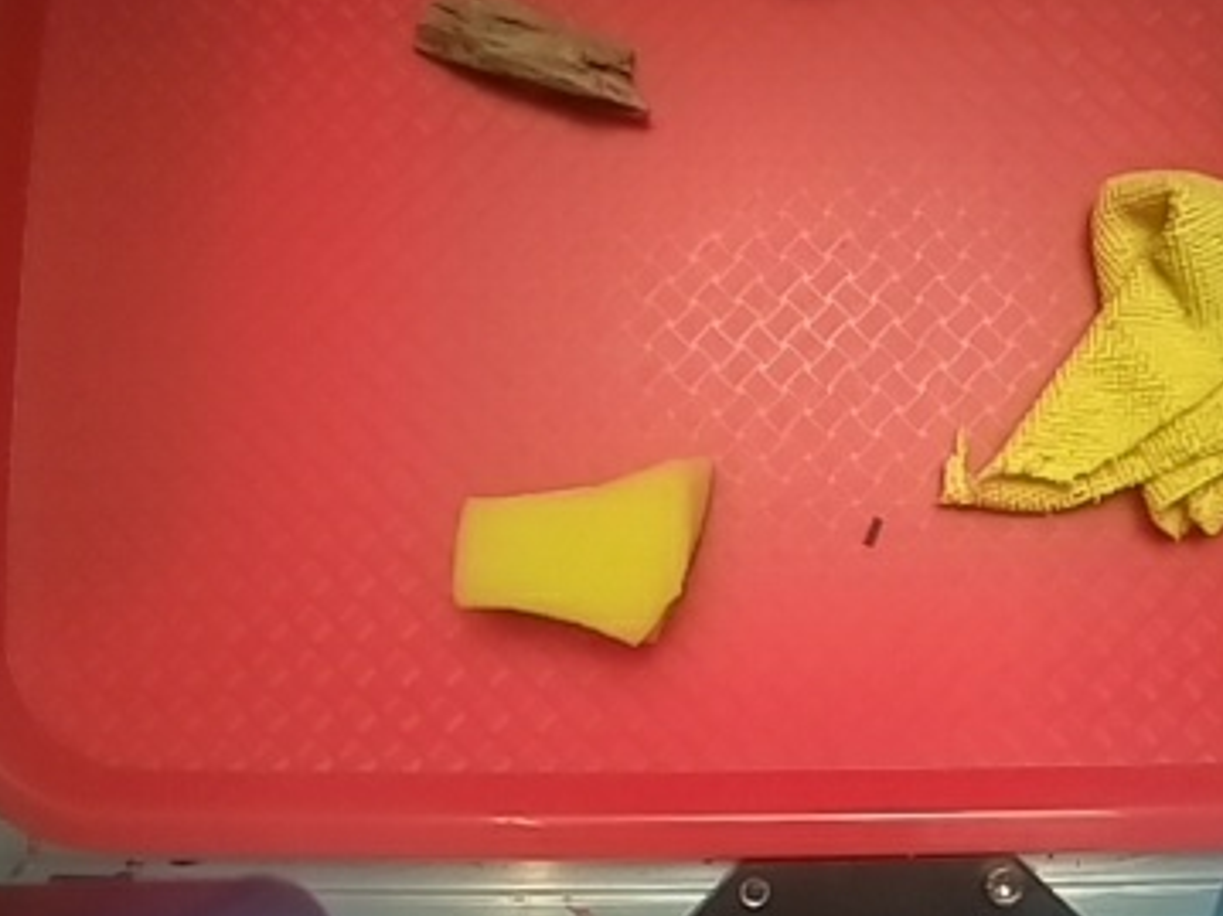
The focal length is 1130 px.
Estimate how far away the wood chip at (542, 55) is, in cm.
31.2
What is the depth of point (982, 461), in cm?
29.7
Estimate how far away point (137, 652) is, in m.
0.300
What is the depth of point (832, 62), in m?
0.306
